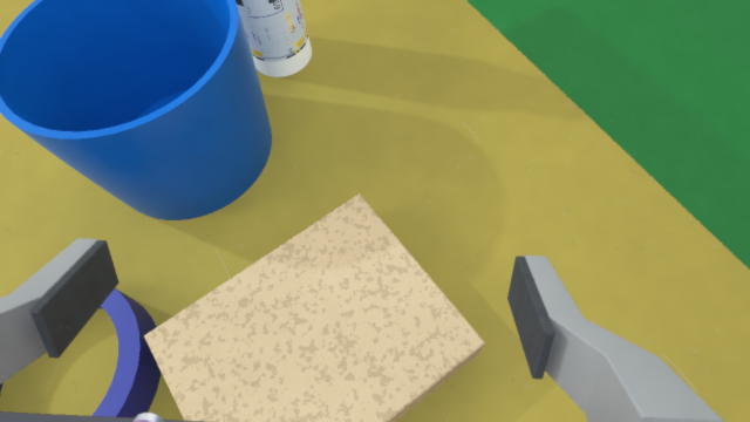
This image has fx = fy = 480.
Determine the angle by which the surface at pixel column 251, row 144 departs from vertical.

about 6°

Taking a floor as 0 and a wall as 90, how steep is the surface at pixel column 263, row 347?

about 0°

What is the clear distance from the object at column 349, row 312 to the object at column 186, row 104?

about 2.1 inches

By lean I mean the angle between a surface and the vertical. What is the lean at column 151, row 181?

about 5°

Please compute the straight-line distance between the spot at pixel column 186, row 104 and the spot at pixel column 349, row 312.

about 4.8 inches

